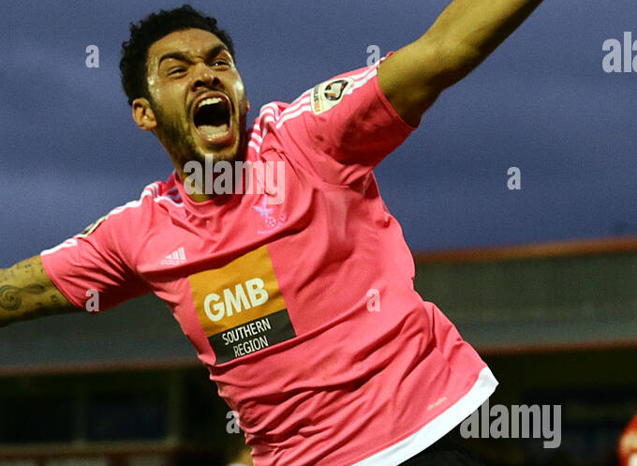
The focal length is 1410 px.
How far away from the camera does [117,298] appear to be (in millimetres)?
5298

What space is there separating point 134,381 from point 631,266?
10854mm

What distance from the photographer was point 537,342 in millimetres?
25843

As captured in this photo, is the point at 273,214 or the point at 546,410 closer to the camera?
the point at 273,214

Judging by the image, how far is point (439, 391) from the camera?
464 centimetres

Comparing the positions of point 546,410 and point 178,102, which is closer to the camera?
point 178,102

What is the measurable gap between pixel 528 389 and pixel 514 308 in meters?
2.01

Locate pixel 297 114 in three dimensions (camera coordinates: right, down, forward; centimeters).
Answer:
(-7, -39, 466)

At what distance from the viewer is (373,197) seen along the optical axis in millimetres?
4710

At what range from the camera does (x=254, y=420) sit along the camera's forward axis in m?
4.68

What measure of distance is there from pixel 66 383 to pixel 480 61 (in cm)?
2737

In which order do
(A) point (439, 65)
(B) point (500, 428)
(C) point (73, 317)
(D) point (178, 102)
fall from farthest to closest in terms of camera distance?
(C) point (73, 317) → (B) point (500, 428) → (D) point (178, 102) → (A) point (439, 65)

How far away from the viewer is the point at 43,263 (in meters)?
5.27

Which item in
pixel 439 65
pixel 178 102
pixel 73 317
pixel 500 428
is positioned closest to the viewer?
pixel 439 65

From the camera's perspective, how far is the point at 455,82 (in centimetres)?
420

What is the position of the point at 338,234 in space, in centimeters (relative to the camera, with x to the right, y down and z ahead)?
(6, 1, 456)

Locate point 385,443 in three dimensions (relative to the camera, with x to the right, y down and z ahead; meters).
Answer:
(0.21, 0.67, 4.53)

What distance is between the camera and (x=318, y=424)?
179 inches

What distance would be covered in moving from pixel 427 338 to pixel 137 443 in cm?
2540

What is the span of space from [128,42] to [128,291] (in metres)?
0.94

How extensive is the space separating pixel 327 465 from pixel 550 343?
21.6 metres

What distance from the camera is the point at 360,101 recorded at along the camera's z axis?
4.37 m

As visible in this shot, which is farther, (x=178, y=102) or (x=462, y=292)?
(x=462, y=292)
